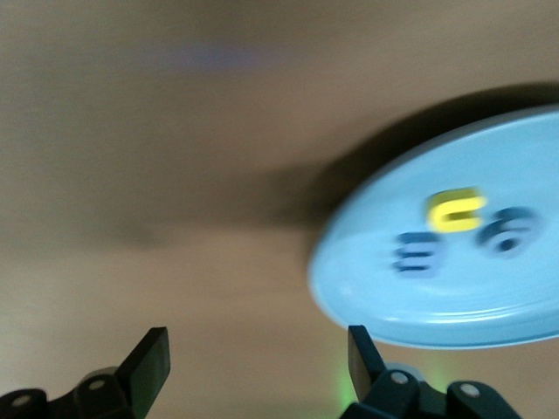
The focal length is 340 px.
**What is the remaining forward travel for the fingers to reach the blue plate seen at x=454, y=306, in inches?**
2.6

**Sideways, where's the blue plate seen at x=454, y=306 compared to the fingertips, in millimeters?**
right: 132

